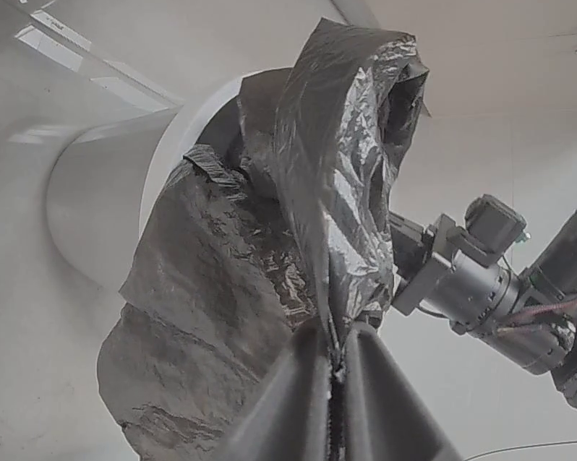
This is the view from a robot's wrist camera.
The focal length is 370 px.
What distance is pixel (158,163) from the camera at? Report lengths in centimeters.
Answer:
Estimated at 21.2 centimeters.
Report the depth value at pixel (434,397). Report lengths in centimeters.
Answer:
Depth: 103.0 centimeters.
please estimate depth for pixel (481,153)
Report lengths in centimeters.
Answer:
112.3 centimeters or so.
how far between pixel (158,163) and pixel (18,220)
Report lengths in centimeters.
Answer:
Around 23.4 centimeters, point to point.
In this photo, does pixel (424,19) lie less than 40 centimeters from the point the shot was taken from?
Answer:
no
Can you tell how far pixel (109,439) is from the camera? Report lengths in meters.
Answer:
0.449 meters, roughly.
